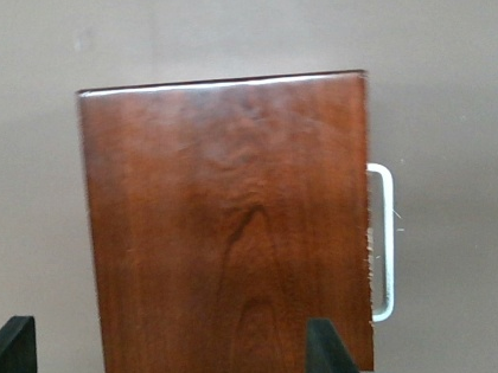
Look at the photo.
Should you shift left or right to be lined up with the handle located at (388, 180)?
Right.
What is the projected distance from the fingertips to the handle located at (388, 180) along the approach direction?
33.3 centimeters.
